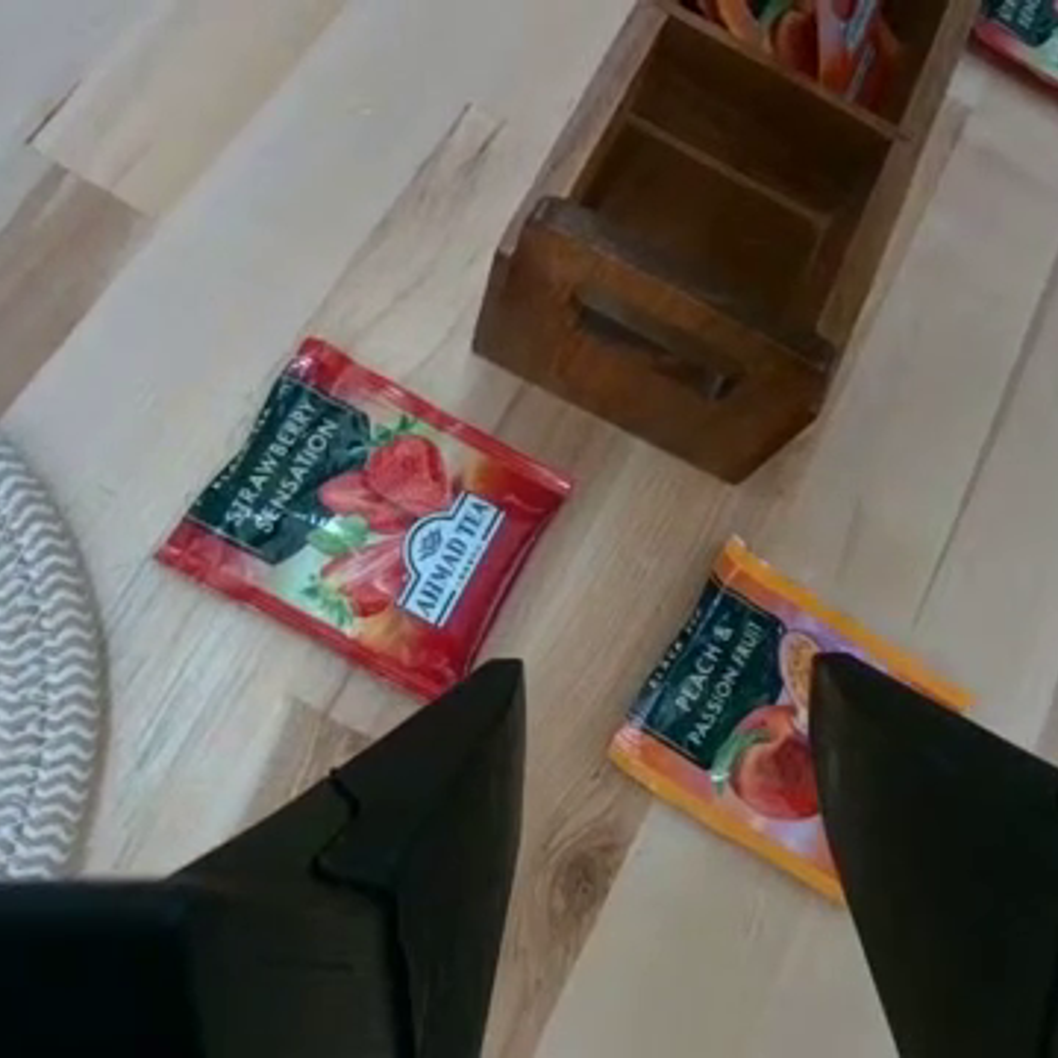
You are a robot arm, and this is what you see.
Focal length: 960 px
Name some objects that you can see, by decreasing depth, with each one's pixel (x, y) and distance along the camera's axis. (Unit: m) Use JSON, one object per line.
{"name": "wooden box", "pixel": [750, 98], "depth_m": 0.240}
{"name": "orange tea packet", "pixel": [718, 730], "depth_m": 0.230}
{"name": "red tea packet", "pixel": [357, 512], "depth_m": 0.223}

